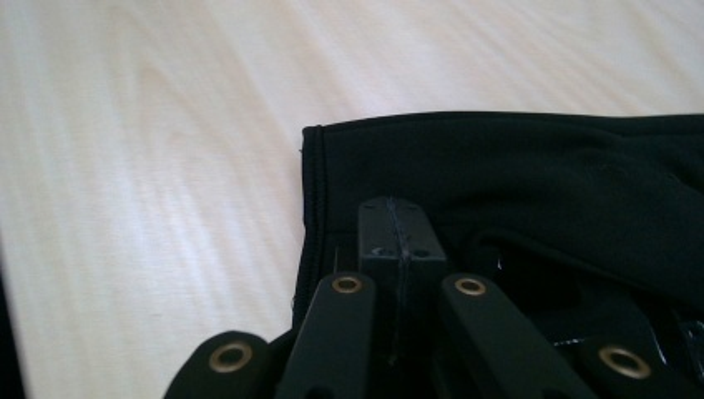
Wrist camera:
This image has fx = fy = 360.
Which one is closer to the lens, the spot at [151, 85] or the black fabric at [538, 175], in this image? The black fabric at [538, 175]
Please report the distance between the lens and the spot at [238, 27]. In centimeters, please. Roughly 15.7 centimeters
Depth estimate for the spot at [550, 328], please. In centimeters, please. Roughly 9.2 centimeters
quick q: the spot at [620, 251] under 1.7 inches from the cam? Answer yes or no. No
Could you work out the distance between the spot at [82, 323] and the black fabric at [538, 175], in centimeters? Roughly 15.3 centimeters
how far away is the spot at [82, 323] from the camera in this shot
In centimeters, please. Roughly 11.8 centimeters
